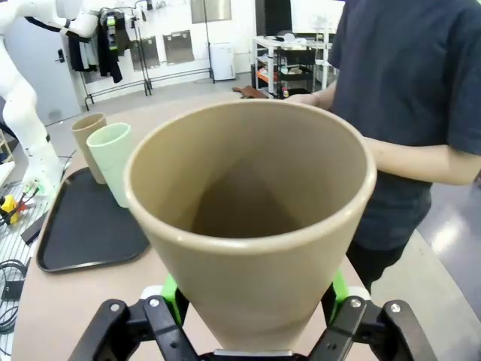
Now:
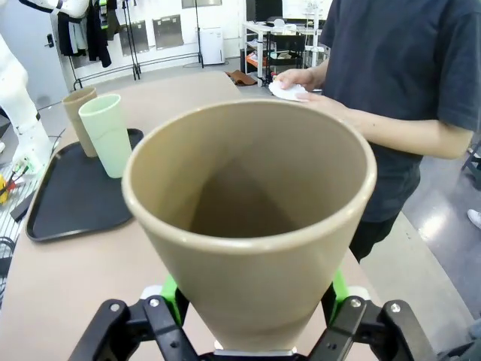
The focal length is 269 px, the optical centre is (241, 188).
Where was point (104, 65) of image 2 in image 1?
[115, 81]
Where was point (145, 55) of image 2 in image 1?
[156, 70]
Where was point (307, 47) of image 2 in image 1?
[317, 61]
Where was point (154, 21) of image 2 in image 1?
[164, 36]
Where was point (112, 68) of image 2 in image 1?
[123, 83]
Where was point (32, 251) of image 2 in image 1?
[43, 282]
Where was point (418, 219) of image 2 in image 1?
[432, 235]
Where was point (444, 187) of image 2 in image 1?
[457, 200]
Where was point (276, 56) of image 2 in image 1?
[287, 71]
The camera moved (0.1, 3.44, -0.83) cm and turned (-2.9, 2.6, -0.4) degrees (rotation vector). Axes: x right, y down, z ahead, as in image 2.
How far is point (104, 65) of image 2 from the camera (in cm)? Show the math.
Match in image 1: (115, 81)
Lens distortion: too large to triangulate
Depth by eye ~ 339.4 cm
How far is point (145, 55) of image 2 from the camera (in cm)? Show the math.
Match in image 1: (156, 70)
Lens distortion: too large to triangulate
Depth by eye ~ 373.8 cm
